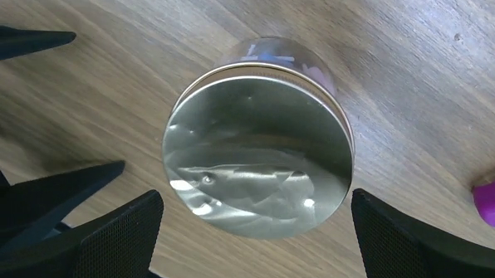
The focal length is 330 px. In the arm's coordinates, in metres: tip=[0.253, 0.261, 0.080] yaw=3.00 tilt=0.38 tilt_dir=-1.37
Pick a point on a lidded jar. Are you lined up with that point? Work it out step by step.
Lidded jar: at (257, 159)
Where the gripper would land: (254, 195)
Offset right in the picture ≈ 0.002 m
Offset up in the picture ≈ 0.021 m
Picture right, in the arm's axes = (cos(yaw), sin(yaw)) = (cos(3.00), sin(3.00)) = (-0.990, 0.141)
Picture up, in the arm's axes = (-sin(yaw), cos(yaw)) = (-0.141, -0.990)
Move = offset right · picture right + offset up · picture up = 0.002 · (-0.990, 0.141) + 0.021 · (-0.141, -0.990) = (-0.005, -0.021) m
Goal = tip + move = (0.253, 0.261) + (-0.005, -0.021) = (0.248, 0.240) m
Length of the move = √((-0.005)² + (-0.021)²) = 0.022 m
Lined up (within 0.02 m)? 0.022 ≥ 0.02, so no
